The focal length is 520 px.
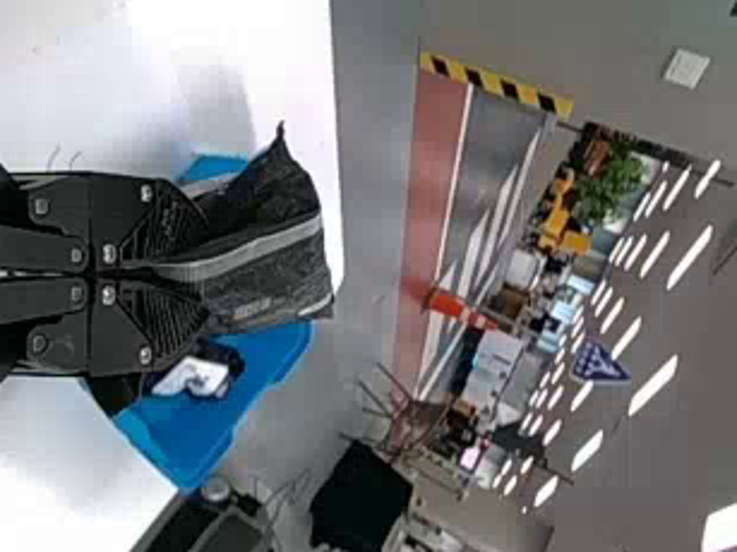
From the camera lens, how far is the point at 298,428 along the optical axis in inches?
138.71

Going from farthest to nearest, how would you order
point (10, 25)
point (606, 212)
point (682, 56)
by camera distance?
point (606, 212), point (682, 56), point (10, 25)

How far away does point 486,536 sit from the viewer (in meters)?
7.294

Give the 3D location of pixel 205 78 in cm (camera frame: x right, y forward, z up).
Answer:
(-13.5, 42.9, 16.4)

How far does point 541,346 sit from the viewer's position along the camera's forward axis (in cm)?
1005.4

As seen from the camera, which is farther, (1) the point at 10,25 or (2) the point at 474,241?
(2) the point at 474,241

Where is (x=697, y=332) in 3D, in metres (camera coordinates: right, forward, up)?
(3.420, 5.337, -0.587)

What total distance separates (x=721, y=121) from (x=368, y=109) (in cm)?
148.8

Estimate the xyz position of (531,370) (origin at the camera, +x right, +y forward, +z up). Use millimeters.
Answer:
(3189, 10118, -1853)

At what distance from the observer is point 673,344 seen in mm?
5884

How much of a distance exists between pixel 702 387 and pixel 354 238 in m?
3.687

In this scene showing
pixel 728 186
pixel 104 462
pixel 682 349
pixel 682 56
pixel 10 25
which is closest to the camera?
pixel 10 25

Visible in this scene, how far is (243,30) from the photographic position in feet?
1.453

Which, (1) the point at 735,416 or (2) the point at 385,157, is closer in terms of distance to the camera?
(2) the point at 385,157

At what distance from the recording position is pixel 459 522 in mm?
7416

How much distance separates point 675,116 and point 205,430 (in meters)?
2.311

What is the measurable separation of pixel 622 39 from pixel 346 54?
43.72 inches

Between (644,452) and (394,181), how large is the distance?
4.102 m

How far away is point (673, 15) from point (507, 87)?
729 mm

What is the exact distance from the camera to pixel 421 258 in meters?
4.412

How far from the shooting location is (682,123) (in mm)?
2147

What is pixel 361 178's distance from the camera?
2.731m

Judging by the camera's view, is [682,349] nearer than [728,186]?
Yes
